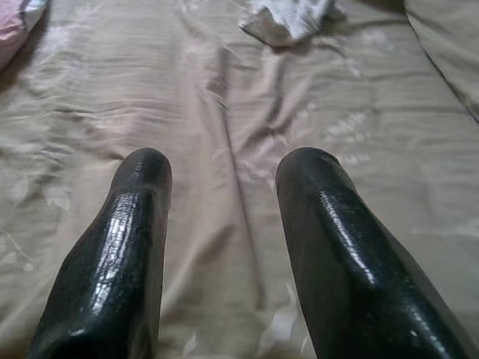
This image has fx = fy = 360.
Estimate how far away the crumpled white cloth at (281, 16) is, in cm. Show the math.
True size ≈ 16.6 cm
Endpoints: (240, 26), (335, 5)
Apparent size = √((335 − 240)² + (26 − 5)²) = 97 px
Depth = focal length × true size ÷ apparent size = 360 × 16.6 ÷ 97 = 61.6 cm
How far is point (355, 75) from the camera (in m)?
0.53
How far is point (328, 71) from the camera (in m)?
0.53
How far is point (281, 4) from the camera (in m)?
0.61
